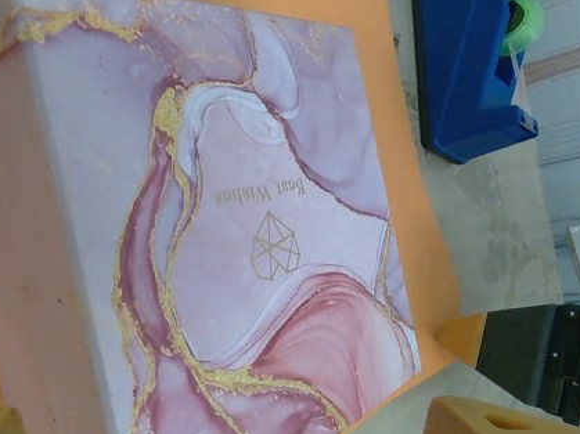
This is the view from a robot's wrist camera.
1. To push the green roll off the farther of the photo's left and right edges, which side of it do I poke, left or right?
right
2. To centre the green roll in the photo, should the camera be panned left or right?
right
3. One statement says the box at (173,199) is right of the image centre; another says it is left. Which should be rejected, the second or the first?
the first
